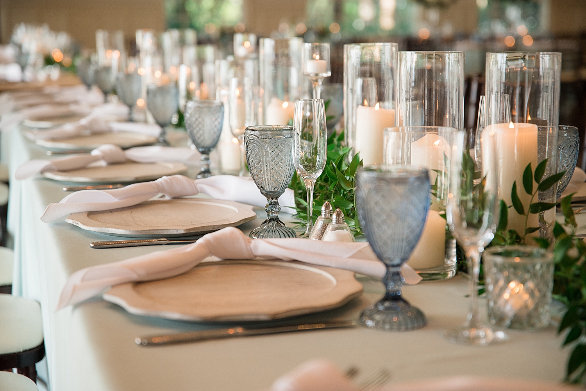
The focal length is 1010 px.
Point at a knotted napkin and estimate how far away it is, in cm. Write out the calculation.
Position in the image: (224, 250)
Opposite edges: (66, 282), (409, 267)
Apparent size = √((409 - 66)² + (282 - 267)²) = 343 px
Physical size ≈ 42.3 cm
Distance from the camera = focal length · physical size / apparent size = 1010 · 42.3 / 343 = 124.6 cm
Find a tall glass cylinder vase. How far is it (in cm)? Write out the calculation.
Position in the image: (525, 129)
Opposite edges: (520, 51), (528, 231)
Apparent size = √((528 - 520)² + (231 - 51)²) = 180 px
Physical size ≈ 24.1 cm
Distance from the camera = focal length · physical size / apparent size = 1010 · 24.1 / 180 = 135.2 cm
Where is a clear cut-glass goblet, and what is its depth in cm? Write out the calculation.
Position in the image: (393, 236)
Opposite edges: (392, 165), (393, 330)
Apparent size = √((393 - 392)² + (330 - 165)²) = 165 px
Physical size ≈ 17.6 cm
Distance from the camera = focal length · physical size / apparent size = 1010 · 17.6 / 165 = 107.7 cm
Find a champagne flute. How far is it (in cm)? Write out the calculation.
Position in the image: (473, 228)
Opposite edges: (473, 345), (486, 128)
Apparent size = √((486 - 473)² + (345 - 128)²) = 217 px
Physical size ≈ 23.2 cm
Distance from the camera = focal length · physical size / apparent size = 1010 · 23.2 / 217 = 108.0 cm
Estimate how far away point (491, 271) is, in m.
1.091
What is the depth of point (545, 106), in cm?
137.3
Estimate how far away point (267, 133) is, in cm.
144.6
